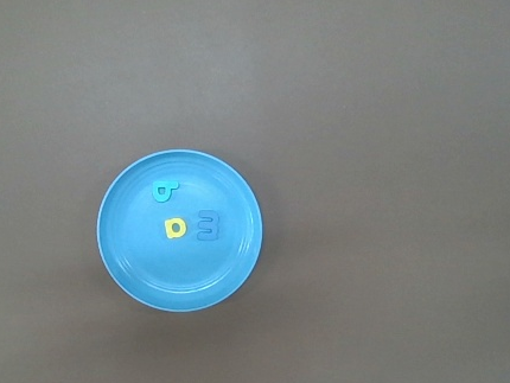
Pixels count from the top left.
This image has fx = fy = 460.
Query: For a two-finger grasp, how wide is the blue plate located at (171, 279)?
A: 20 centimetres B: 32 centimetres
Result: A
